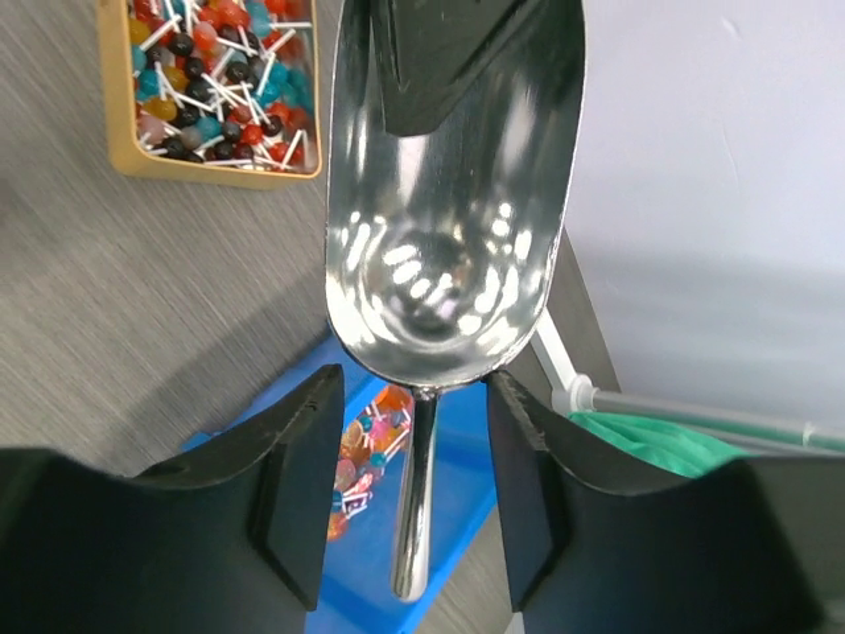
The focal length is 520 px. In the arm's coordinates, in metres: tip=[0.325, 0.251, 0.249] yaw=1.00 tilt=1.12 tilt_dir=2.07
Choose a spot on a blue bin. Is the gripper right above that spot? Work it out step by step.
Blue bin: at (359, 604)
Where the gripper would land: (414, 378)
Error right in the image ≈ 0.113 m (as if seen from straight overhead; perspective puts the point's pixel left of the landing spot)
Error up in the image ≈ -0.165 m
Image right, in the arm's axes = (cos(yaw), sin(yaw)) = (cos(1.00), sin(1.00)) = (0.540, 0.841)
Image up, in the arm's axes = (-sin(yaw), cos(yaw)) = (-0.841, 0.540)
Move = error right × image right + error up × image up = 0.113 × (0.540, 0.841) + (-0.165) × (-0.841, 0.540) = (0.200, 0.006) m
Target = tip + move = (0.325, 0.251) + (0.200, 0.006) = (0.525, 0.257) m
Distance to move = √(0.200² + 0.006²) = 0.200 m
Lined up (within 0.02 m)? 0.200 ≥ 0.02, so no
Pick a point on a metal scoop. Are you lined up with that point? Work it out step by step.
Metal scoop: at (446, 214)
Where the gripper would land: (414, 378)
Error right in the image ≈ -0.008 m (as if seen from straight overhead; perspective puts the point's pixel right of the landing spot)
Error up in the image ≈ 0.044 m
Image right, in the arm's axes = (cos(yaw), sin(yaw)) = (cos(1.00), sin(1.00)) = (0.540, 0.841)
Image up, in the arm's axes = (-sin(yaw), cos(yaw)) = (-0.841, 0.540)
Move = error right × image right + error up × image up = -0.008 × (0.540, 0.841) + 0.044 × (-0.841, 0.540) = (-0.041, 0.017) m
Target = tip + move = (0.325, 0.251) + (-0.041, 0.017) = (0.284, 0.268) m
Distance to move = √((-0.041)² + 0.017²) = 0.044 m
Lined up (within 0.02 m)? 0.044 ≥ 0.02, so no
